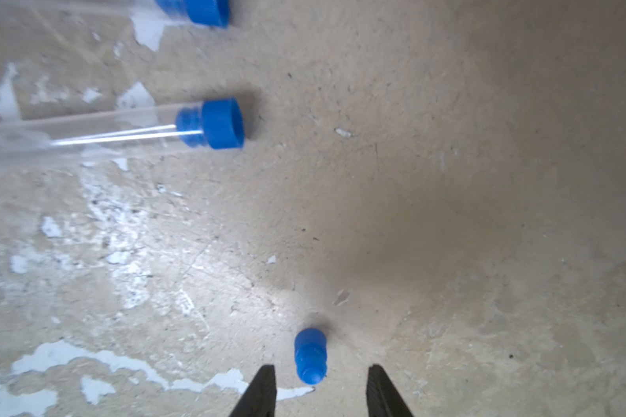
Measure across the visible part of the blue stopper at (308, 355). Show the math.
Physical size ≈ 1.4 cm
Edge pixels: (295, 356), (326, 355)
Size in the image = √((326 − 295)² + (356 − 355)²) = 31 px
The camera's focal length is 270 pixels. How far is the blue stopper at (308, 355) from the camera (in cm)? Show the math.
Depth = focal length × physical size ÷ size in the image = 270 × 1.4 ÷ 31 = 12.2 cm
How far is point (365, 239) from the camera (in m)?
0.12
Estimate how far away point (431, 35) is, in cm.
10.1
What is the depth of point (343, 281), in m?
0.13
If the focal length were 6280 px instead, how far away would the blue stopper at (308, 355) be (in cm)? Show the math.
Depth = focal length × physical size ÷ size in the image = 6280 × 1.4 ÷ 31 = 283.6 cm
